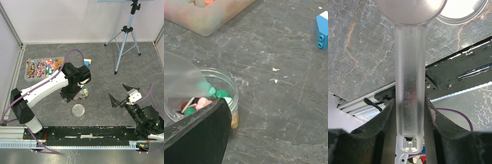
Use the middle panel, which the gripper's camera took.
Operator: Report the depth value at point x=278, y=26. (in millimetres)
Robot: Around 589 millimetres.
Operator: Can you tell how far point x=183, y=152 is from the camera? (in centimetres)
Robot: It's roughly 11.0 centimetres from the lens.
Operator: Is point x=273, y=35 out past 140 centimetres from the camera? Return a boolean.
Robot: False
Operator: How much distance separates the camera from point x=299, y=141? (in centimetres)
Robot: The depth is 41.8 centimetres.
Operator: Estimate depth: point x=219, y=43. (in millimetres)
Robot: Point x=219, y=43 sits about 558 millimetres away.
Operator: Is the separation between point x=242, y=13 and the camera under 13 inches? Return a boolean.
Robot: False
